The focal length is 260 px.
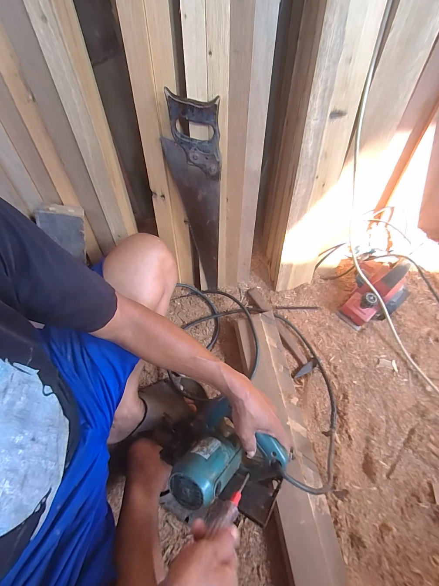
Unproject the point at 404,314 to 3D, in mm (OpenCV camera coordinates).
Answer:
(555, 63, 775)

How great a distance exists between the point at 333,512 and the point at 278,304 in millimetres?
498

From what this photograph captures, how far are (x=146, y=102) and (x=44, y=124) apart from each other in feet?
0.55

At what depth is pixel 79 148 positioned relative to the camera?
17.37 inches

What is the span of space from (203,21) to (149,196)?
472 millimetres

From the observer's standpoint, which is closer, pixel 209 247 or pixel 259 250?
pixel 209 247

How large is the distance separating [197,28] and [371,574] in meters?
1.05

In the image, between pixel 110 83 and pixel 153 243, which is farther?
pixel 110 83

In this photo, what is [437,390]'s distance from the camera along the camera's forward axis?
685 mm

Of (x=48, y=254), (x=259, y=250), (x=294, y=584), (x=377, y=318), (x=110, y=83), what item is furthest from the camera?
(x=259, y=250)

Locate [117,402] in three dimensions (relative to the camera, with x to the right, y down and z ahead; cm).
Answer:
(-19.3, 20.7, 48.9)

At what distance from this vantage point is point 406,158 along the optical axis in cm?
84.7

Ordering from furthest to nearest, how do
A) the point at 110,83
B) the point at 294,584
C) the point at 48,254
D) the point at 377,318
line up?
the point at 377,318 → the point at 110,83 → the point at 294,584 → the point at 48,254

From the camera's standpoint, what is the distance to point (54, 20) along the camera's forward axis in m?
0.33

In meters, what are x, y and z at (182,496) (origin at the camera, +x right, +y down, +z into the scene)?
(-0.059, 0.325, 0.413)

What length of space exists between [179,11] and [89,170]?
10.75 inches

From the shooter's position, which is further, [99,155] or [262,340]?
[262,340]

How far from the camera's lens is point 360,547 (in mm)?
549

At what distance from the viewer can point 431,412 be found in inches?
25.99

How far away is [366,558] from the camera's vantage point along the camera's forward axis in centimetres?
54.5

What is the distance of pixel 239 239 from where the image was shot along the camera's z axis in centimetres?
66.0

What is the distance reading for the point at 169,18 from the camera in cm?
37.8

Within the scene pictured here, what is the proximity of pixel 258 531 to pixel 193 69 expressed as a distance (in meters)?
0.89
